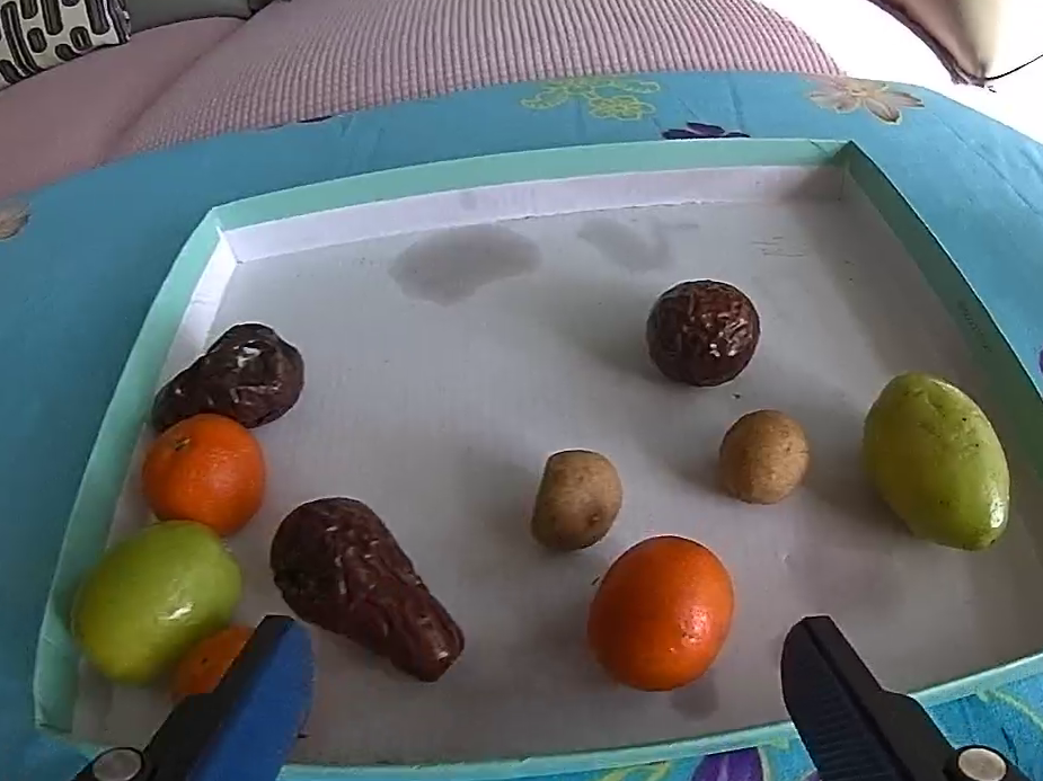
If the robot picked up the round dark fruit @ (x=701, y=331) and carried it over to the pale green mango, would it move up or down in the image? Down
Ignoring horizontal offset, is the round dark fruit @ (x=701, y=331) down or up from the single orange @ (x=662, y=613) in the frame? Up
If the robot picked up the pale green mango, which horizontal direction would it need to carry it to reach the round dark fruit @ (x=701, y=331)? Left
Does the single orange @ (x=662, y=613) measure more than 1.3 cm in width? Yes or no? Yes
